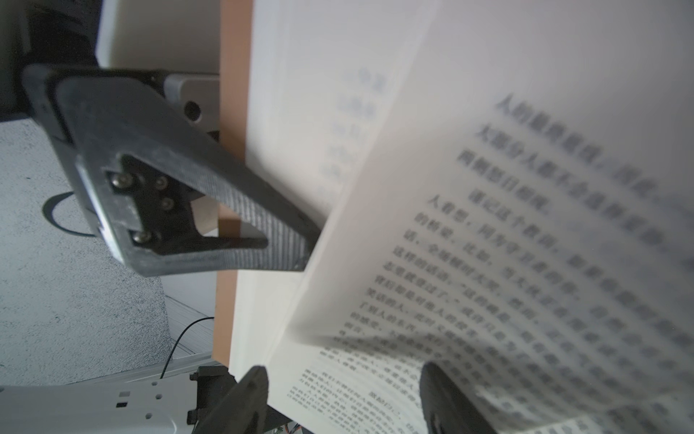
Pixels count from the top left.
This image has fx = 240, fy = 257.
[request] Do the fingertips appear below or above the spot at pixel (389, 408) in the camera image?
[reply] above
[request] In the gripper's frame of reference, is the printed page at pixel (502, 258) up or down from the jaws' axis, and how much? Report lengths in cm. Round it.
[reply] up 5 cm
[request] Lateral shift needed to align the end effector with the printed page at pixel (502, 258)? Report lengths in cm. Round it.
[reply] right 4 cm
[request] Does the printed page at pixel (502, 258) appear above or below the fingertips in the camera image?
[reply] above
